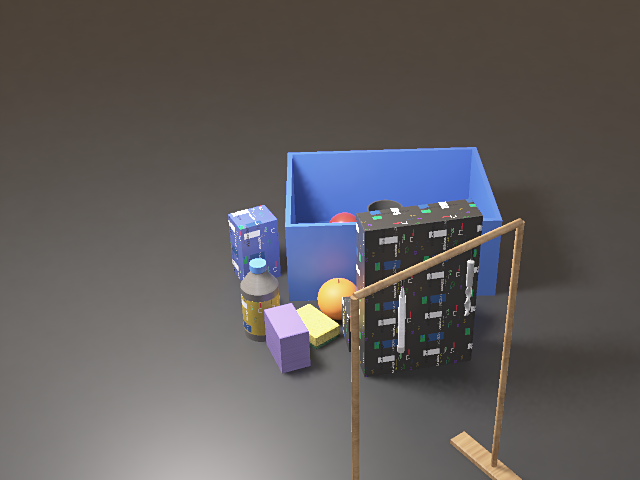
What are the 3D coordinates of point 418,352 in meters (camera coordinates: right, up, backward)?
(0.170, -0.194, -1.539)

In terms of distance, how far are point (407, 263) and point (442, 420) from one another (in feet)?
0.86

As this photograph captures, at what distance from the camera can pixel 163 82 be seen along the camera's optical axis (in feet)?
8.80

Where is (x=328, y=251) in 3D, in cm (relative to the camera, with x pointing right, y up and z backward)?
(1.6, -2.2, -167.6)

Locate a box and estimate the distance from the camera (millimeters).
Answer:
(254, 240), 1735 millimeters

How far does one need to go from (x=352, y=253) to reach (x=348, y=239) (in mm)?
32

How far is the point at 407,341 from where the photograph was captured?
4.988 feet

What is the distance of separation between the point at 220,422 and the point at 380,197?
691mm

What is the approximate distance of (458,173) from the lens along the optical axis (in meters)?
1.92

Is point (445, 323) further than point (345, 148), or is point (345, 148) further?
point (345, 148)

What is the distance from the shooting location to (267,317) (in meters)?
1.57

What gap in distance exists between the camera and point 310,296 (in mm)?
1731

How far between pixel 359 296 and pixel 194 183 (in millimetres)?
1220

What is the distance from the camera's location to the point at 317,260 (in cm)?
168.6

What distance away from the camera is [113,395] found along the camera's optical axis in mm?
1523

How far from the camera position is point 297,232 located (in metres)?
1.65

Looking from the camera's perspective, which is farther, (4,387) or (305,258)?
(305,258)

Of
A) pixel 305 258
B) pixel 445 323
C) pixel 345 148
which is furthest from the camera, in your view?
pixel 345 148
